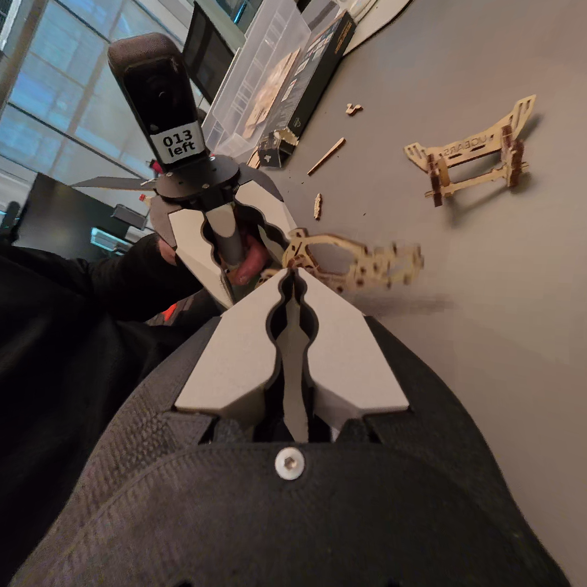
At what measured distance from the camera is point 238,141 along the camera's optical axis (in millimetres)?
534

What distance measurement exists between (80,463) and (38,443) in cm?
3.2

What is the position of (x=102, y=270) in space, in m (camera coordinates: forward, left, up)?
(0.363, 0.281, 0.034)

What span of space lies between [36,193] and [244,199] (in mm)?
4017

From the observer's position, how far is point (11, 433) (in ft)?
0.565

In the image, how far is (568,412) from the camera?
0.267 ft

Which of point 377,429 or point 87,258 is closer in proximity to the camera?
point 377,429

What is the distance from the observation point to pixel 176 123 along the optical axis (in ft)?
0.625

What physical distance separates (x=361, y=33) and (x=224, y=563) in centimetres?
47.4

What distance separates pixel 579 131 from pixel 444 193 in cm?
5.3

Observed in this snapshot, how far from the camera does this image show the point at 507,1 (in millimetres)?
160

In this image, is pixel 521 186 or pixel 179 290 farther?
pixel 179 290

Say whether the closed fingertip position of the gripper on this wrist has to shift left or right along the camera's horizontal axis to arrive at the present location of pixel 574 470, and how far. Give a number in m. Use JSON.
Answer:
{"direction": "right", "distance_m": 0.087}

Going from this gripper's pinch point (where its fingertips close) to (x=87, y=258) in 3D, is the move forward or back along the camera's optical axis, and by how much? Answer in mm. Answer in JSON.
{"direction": "forward", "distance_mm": 3004}

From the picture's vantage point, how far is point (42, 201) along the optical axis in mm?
2837

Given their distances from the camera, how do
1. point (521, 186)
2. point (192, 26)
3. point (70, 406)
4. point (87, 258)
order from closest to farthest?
point (521, 186)
point (70, 406)
point (192, 26)
point (87, 258)

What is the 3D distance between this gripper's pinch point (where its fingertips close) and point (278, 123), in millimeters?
325

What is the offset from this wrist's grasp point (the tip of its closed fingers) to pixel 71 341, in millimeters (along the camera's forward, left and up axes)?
(91, 219, -62)

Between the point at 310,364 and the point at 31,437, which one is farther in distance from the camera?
the point at 31,437

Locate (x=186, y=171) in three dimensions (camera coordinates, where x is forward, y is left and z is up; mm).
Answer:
(218, 95, 108)

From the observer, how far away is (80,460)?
0.184 m

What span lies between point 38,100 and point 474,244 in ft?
18.973

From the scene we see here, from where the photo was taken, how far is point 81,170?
3.990 metres

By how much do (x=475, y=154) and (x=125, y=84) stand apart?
211mm

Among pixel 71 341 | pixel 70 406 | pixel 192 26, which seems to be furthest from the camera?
pixel 192 26

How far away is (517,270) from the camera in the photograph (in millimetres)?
106

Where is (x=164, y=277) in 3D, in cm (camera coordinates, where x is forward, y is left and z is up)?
(33.1, 17.4, 2.2)
